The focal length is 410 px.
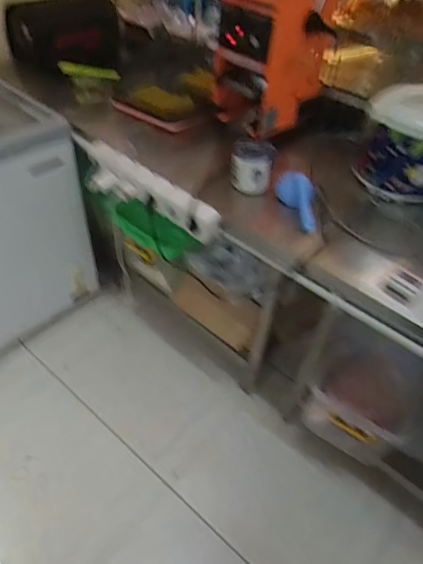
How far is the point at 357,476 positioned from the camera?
1.32m

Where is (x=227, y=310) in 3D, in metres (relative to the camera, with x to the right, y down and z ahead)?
(0.052, 0.093, 1.349)

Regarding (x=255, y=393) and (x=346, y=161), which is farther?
(x=255, y=393)

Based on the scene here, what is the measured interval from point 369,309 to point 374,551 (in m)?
0.89

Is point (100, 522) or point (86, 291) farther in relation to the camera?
point (86, 291)

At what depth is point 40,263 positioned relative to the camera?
151.6 cm

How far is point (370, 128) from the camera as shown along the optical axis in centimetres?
108.3

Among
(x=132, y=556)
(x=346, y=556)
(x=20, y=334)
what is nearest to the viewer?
(x=132, y=556)

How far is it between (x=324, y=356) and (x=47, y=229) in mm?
1036

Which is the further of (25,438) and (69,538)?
(25,438)

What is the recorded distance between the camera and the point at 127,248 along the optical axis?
5.340ft

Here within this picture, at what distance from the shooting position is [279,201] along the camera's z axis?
105.2cm

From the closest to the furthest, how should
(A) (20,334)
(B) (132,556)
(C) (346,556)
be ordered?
(B) (132,556) → (C) (346,556) → (A) (20,334)

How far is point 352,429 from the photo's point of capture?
1.09 metres

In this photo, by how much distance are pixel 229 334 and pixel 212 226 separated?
18.42 inches

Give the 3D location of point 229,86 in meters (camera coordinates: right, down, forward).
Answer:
(0.054, -0.604, 1.276)

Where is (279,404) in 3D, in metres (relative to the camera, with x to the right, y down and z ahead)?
(0.242, 0.431, 1.460)

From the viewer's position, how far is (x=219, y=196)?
1.17m

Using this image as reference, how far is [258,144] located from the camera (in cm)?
106.5

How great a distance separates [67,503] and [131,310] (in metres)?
0.72

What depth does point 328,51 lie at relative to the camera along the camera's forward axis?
1.21 m

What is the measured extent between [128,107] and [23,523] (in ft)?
4.47

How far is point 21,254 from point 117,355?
1.824ft
